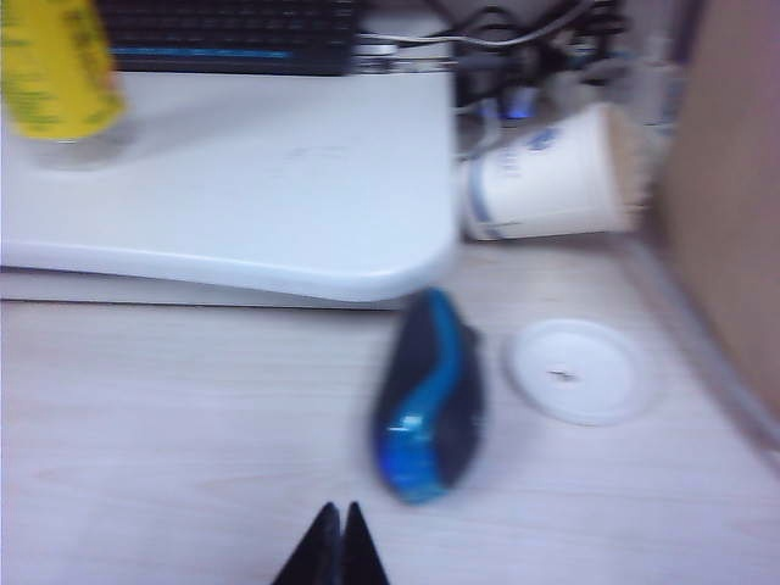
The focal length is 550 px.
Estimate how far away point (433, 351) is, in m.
0.224
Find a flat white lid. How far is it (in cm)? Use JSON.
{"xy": [583, 372], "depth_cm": 28.2}
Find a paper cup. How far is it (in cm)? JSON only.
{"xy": [553, 177], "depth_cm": 30.8}
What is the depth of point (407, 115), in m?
0.393
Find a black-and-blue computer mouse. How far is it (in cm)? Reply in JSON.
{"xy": [430, 396], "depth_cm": 20.9}
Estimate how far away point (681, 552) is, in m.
0.215
